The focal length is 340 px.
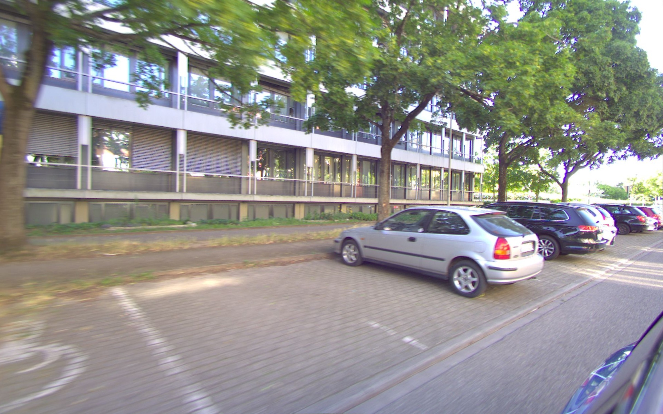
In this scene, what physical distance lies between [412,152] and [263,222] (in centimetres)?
1716

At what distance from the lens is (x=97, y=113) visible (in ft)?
45.8

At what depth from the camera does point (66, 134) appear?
14.3 m

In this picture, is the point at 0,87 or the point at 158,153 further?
the point at 158,153

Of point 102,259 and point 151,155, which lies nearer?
point 102,259

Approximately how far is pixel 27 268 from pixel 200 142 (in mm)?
13077

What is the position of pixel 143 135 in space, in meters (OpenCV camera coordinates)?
(-8.65, -3.09, 16.17)

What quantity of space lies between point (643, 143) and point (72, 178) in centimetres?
3112

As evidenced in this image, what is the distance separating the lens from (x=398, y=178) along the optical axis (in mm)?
28759

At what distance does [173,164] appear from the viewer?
17.0 meters

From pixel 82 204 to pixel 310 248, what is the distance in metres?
11.8

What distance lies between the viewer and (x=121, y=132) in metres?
15.7

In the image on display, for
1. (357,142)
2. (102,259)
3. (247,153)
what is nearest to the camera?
(102,259)

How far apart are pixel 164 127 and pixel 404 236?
14.5m

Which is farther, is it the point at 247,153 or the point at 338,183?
the point at 338,183

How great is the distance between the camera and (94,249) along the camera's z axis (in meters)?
6.95

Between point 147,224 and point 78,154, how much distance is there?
5097mm

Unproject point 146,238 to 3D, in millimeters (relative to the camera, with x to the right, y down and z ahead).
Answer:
(-4793, 911, 9094)

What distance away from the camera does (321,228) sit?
43.5 ft

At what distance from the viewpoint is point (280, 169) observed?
23369 millimetres

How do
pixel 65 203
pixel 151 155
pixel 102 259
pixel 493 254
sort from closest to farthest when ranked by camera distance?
pixel 493 254 → pixel 102 259 → pixel 65 203 → pixel 151 155

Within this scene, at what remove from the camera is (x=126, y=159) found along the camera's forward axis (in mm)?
15789

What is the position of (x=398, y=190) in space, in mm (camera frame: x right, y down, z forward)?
(5981, -1009, 28723)
